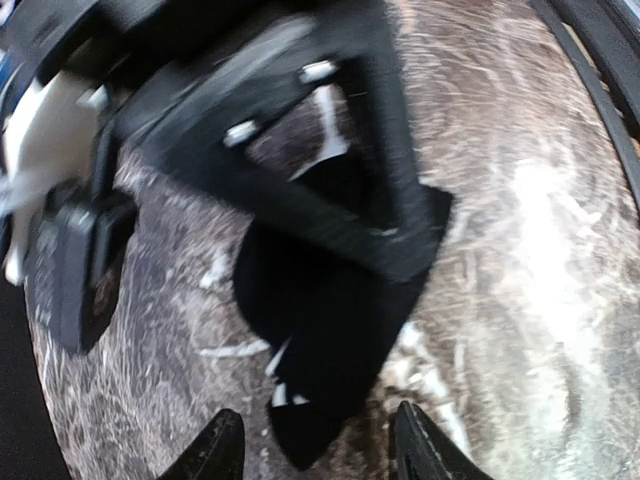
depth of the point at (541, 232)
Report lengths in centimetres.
Roughly 9.8 cm from the viewpoint.
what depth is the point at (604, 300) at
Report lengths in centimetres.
Roughly 8.3 cm from the viewpoint.
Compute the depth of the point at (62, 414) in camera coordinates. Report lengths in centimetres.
I'd say 17.3 cm.
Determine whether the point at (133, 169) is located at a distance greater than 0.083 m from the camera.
yes
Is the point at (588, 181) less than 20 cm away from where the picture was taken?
yes
